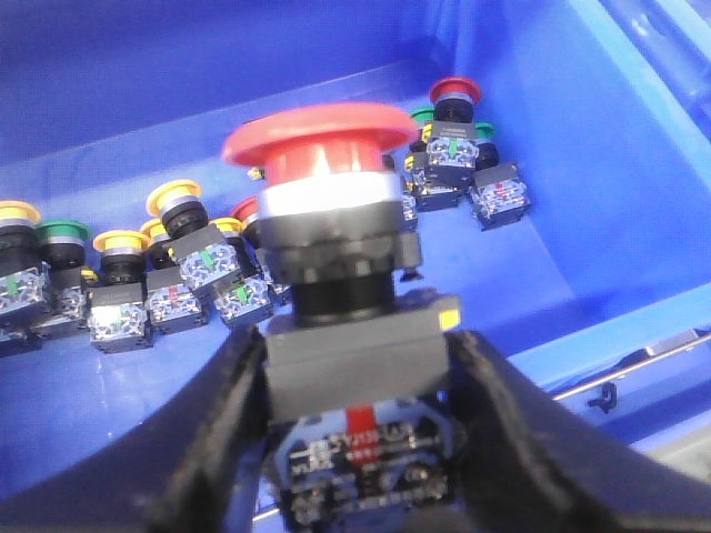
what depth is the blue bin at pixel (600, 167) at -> Approx. 33.1 centimeters.
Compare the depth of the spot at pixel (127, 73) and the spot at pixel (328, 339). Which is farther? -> The spot at pixel (127, 73).
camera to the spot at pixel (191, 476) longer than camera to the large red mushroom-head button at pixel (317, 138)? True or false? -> False.
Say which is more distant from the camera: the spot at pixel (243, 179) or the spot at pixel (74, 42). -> The spot at pixel (243, 179).
